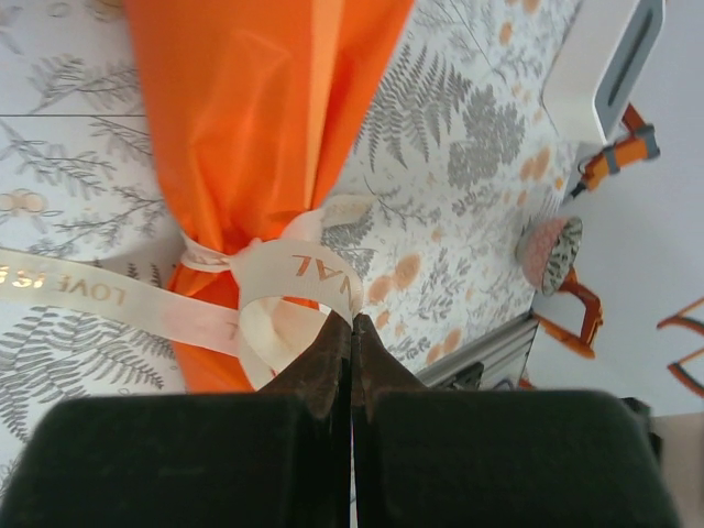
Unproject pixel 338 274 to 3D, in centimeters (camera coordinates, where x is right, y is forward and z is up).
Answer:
(-0.4, 16.1, -0.4)

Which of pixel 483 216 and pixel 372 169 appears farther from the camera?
pixel 483 216

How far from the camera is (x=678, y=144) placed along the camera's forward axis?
24.41 inches

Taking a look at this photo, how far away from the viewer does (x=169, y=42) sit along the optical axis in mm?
176

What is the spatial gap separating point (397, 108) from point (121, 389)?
28.4 centimetres

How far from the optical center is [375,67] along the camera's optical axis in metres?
0.250

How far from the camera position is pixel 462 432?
0.103 ft

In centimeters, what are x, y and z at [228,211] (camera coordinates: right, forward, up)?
(-6.2, 22.2, 2.7)

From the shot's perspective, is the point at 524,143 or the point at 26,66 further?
the point at 524,143

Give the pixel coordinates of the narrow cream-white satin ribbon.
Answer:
[288, 262]

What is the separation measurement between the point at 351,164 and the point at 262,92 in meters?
0.144

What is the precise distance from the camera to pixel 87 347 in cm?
24.0

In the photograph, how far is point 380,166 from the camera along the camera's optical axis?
14.06 inches

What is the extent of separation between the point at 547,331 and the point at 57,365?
78.3cm

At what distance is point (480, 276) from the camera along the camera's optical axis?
56.5 cm

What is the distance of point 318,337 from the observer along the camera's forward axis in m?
0.114

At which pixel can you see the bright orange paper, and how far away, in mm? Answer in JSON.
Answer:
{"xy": [248, 99], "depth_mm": 194}

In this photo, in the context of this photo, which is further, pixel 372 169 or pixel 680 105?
pixel 680 105

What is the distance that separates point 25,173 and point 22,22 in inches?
2.44
